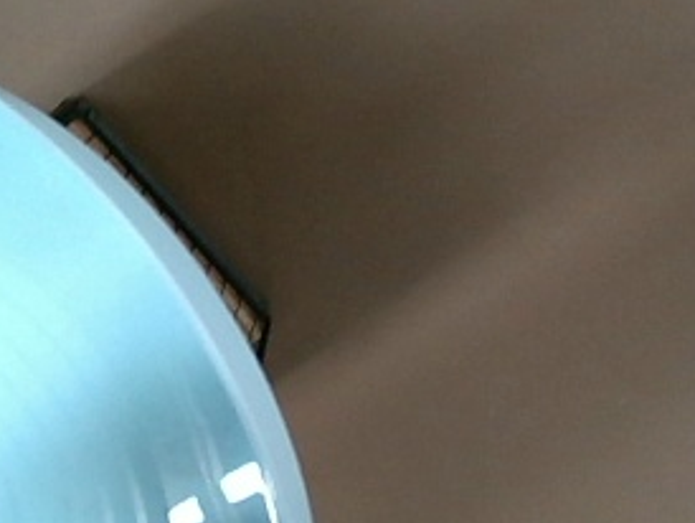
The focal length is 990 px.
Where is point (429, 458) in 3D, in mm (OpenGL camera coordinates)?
(50, -119, -591)

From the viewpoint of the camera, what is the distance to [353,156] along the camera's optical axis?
0.52 metres

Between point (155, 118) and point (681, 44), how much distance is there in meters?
0.27

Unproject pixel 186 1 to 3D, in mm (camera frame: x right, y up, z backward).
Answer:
(-79, 128, -486)

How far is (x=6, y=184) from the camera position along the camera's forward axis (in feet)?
0.53

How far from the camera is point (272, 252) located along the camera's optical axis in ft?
1.77

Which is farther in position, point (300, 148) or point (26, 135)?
point (300, 148)

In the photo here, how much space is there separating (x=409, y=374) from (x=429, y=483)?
78 mm

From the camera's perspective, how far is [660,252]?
0.53 metres

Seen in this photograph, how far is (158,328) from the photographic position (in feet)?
0.53

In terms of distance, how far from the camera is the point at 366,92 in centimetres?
50.1

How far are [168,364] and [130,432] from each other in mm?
17

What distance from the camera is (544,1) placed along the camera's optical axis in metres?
0.48

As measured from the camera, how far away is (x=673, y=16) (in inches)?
18.86

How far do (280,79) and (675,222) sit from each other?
224mm

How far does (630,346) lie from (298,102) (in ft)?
0.76

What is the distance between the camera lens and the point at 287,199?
526 mm

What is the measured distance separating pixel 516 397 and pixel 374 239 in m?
0.13

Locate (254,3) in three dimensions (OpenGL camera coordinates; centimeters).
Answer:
(-4.5, 12.7, -48.5)
